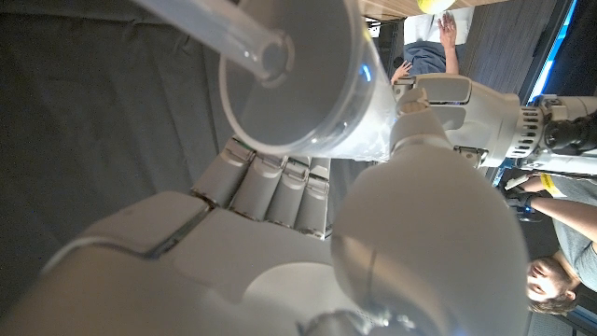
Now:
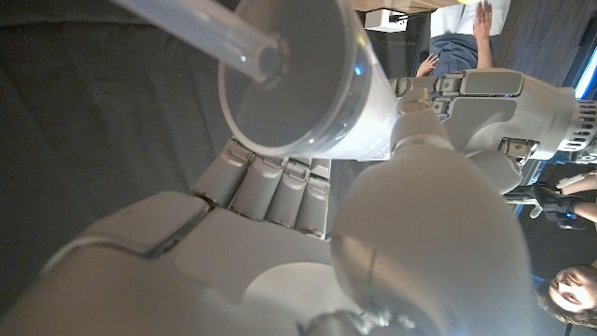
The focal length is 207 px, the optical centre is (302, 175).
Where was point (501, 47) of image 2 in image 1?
[467, 55]
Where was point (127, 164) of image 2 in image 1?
[85, 171]
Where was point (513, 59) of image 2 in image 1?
[477, 67]
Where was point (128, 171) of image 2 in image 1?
[86, 178]
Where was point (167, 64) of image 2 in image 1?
[130, 64]
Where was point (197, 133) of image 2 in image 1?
[166, 137]
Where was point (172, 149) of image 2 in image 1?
[137, 154]
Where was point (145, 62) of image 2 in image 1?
[104, 60]
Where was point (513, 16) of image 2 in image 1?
[476, 27]
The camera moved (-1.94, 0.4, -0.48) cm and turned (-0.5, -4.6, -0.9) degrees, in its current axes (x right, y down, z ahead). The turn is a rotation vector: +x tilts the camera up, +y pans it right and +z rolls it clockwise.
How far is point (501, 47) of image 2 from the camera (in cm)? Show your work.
Same point in image 1: (467, 55)
Lens distortion: small, but non-square pixels can throw off triangulation
Depth ≈ 132.5 cm
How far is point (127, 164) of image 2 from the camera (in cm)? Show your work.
Same point in image 1: (85, 171)
Lens distortion: small
Without the rotation = (85, 171) rotated by (0.5, 4.6, 0.9) degrees = (117, 167)
Parallax in x = 117 - 127 = -10 px
Pixels from centre = 117 - 302 = -185 px
Depth = (focal length × move right - pixels from centre × move ahead) / parallax = (207 × (-1.94) - (-185) × (-0.48)) / (-10) = (-401.58 - 88.8) / (-10) = -490.38 / (-10) = 49.0 cm
